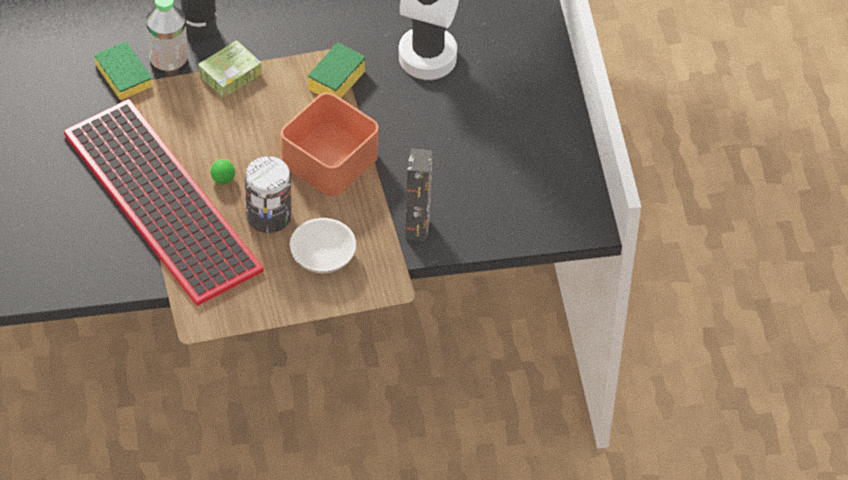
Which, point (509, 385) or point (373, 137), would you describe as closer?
point (373, 137)

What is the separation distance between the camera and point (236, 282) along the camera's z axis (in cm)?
472.6

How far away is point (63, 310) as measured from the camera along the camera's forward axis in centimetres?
470.1

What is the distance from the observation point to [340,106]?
489.5 centimetres

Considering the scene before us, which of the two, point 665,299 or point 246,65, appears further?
point 665,299

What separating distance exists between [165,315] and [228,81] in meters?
0.65

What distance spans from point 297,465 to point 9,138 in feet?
2.70

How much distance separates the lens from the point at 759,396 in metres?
5.36

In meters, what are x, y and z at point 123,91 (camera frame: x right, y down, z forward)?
(-0.518, -0.256, 4.956)

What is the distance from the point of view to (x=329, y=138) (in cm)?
492.6

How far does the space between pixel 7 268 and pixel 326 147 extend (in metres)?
0.58

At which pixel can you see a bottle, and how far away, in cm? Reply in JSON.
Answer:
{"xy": [167, 38], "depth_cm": 493.1}

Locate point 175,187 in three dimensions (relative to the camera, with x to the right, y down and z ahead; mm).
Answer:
(-418, -88, 4836)

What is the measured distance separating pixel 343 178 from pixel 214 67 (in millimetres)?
334

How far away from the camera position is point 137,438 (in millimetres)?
5271

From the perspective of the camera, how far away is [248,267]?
4738mm

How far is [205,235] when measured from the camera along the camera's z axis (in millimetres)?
4780

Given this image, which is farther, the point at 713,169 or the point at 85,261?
the point at 713,169

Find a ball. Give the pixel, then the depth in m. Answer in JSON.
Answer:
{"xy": [222, 171], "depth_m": 4.831}
